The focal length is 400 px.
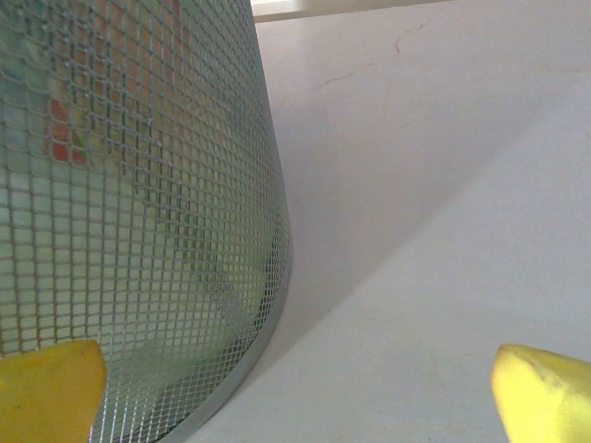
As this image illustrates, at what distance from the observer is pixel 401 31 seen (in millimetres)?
335

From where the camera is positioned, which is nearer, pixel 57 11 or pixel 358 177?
pixel 57 11

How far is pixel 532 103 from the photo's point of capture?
0.250 m

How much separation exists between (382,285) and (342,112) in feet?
0.459

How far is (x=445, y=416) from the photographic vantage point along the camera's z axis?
0.147 m

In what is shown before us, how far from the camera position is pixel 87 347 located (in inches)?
3.48

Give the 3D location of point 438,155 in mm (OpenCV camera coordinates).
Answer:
(85, -39, 234)

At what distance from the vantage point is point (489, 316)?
0.552ft

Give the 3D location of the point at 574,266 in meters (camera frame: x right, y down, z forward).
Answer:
(0.125, 0.020, 0.176)

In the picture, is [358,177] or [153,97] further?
[358,177]

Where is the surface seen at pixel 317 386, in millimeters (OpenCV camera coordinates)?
(9, 68, 162)

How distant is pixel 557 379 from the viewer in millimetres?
74

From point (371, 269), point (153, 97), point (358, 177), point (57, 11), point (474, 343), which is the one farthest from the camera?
point (358, 177)

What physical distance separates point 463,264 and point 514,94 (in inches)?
5.60

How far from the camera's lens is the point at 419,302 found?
0.178m

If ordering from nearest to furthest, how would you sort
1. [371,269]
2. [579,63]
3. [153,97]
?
[153,97]
[371,269]
[579,63]

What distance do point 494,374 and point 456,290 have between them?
3.41 inches

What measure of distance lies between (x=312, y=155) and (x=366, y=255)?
0.084 meters

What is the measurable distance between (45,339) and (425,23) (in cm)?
35.8

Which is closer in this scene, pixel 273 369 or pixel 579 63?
pixel 273 369

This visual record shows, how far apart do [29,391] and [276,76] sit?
0.971ft

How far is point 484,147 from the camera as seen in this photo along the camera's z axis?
232mm

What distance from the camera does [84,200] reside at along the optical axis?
9.3cm
